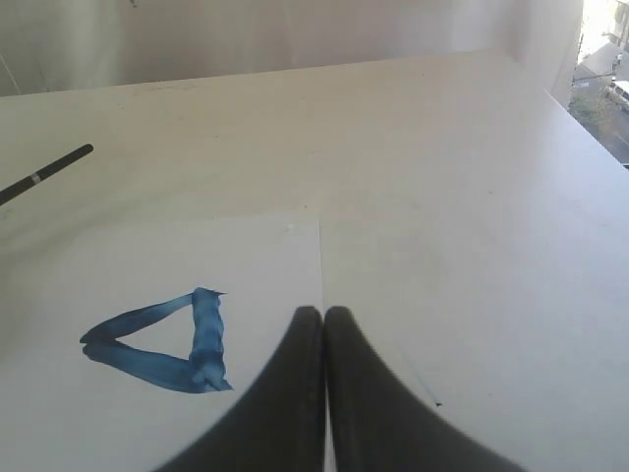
(1) I'd like to know how much farther pixel (63, 179) is than pixel (358, 442) from where the camera is. (Unit: centimeters)
Solution: 44.5 centimeters
(2) Find the distance between pixel (520, 168) and the camera. (Unit: centimeters)
Solution: 45.8 centimeters
(3) closer one? pixel (547, 289) / pixel (613, 215)
Solution: pixel (547, 289)
(4) What's the depth of pixel (471, 72) in this frame, in centimeters?
Solution: 65.8 centimeters
(5) Taking depth into account, what's the distance between pixel (63, 179) and pixel (520, 168), in centimeters?
Solution: 45.9 centimeters
(6) distance from camera to pixel (346, 236), in centimeters?
Solution: 39.9 centimeters
